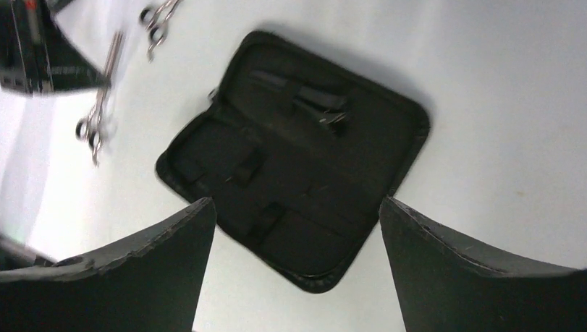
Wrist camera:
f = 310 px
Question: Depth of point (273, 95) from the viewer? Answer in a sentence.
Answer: The camera sees point (273, 95) at a depth of 0.311 metres.

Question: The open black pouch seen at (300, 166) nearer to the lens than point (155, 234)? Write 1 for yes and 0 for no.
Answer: 0

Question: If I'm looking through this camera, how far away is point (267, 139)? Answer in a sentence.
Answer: From the lens, point (267, 139) is about 0.313 metres away.

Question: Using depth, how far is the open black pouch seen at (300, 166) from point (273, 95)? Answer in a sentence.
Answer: Going straight from the open black pouch seen at (300, 166) to point (273, 95) covers 0.077 metres.

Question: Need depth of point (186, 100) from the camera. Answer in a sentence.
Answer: In camera coordinates, point (186, 100) has a depth of 0.364 metres.

